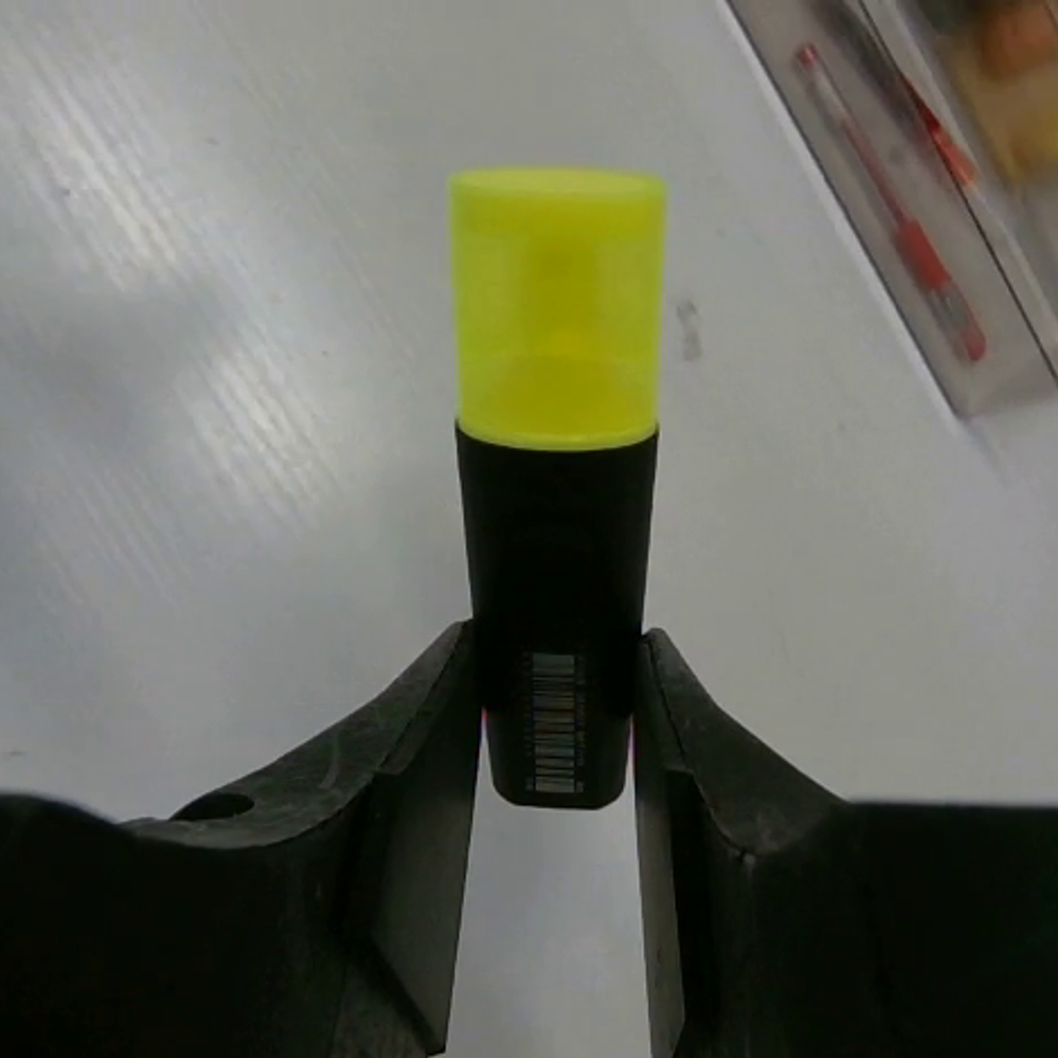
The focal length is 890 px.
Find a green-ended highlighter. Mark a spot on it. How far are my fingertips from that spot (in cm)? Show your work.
Where the fingertips would meet: at (556, 647), depth ≈ 14.9 cm
Green-ended highlighter: at (554, 246), depth ≈ 10.1 cm
Ahead = object depth - fingertip depth = 10.1 - 14.9 = -4.8 cm
Right of the fingertips ≈ 0.2 cm
Down from the fingertips ≈ -5.2 cm
Total distance = √(ahead² + right² + down²) = √((-4.8)² + 0.2² + (-5.2)²) = 7.1 cm
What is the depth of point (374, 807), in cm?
7.6
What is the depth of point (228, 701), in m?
0.29
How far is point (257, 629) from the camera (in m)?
0.30
